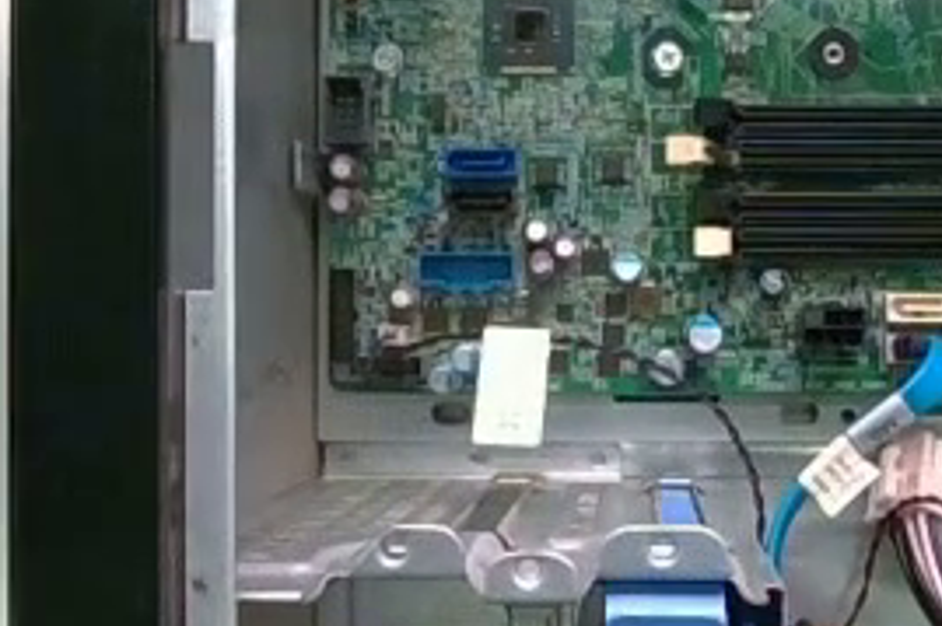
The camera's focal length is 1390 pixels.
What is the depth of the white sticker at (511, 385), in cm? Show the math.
Actual size ≈ 2.4 cm
Endpoints: (507, 445), (516, 326)
Size in pixels = √((516 - 507)² + (445 - 326)²) = 119 px
Depth = focal length × actual size / size in pixels = 1390 × 2.4 / 119 = 28.0 cm
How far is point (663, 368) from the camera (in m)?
0.33
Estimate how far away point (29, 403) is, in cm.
17.1
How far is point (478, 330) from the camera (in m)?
0.33
